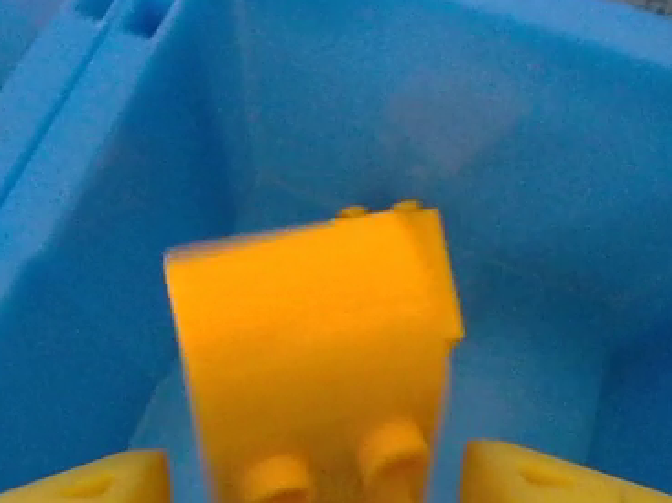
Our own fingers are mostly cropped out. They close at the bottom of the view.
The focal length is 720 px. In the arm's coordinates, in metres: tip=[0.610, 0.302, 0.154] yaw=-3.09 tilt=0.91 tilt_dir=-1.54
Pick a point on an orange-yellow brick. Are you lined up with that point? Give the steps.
Orange-yellow brick: at (317, 355)
Spot straight below the gripper: (316, 481)
Error right in the image ≈ 0.000 m
Error up in the image ≈ 0.011 m
Image right, in the arm's axes = (cos(yaw), sin(yaw)) = (cos(-3.09), sin(-3.09)) = (-0.999, -0.052)
Image up, in the arm's axes = (-sin(yaw), cos(yaw)) = (0.052, -0.999)
Move = error right · image right + error up · image up = 0.000 · (-0.999, -0.052) + 0.011 · (0.052, -0.999) = (0.001, -0.011) m
Goal = tip + move = (0.610, 0.302) + (0.001, -0.011) = (0.611, 0.291) m
Length of the move = √(0.001² + (-0.011)²) = 0.011 m
Lined up (within 0.02 m)? 0.011 < 0.02, so yes
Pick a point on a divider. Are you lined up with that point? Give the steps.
Divider: at (66, 77)
Spot straight below the gripper: (316, 481)
Error right in the image ≈ -0.044 m
Error up in the image ≈ 0.071 m
Image right, in the arm's axes = (cos(yaw), sin(yaw)) = (cos(-3.09), sin(-3.09)) = (-0.999, -0.052)
Image up, in the arm's axes = (-sin(yaw), cos(yaw)) = (0.052, -0.999)
Move = error right · image right + error up · image up = -0.044 · (-0.999, -0.052) + 0.071 · (0.052, -0.999) = (0.048, -0.069) m
Goal = tip + move = (0.610, 0.302) + (0.048, -0.069) = (0.658, 0.233) m
Length of the move = √(0.048² + (-0.069)²) = 0.084 m
Lined up (within 0.02 m)? 0.084 ≥ 0.02, so no
